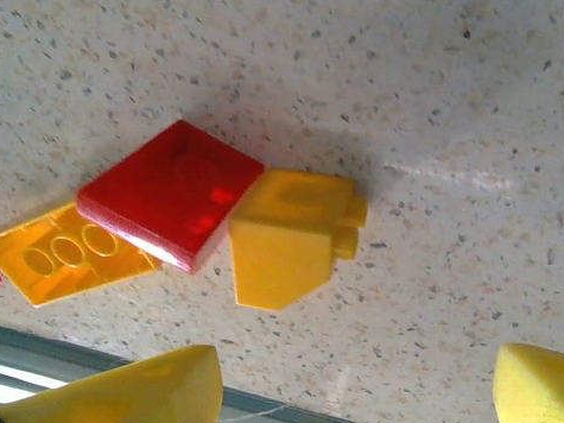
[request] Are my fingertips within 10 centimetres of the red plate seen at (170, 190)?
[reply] Yes
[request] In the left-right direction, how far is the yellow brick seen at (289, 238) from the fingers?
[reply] Estimate: 1.7 centimetres to the left.
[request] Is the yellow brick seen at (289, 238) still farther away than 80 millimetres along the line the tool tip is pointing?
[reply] No
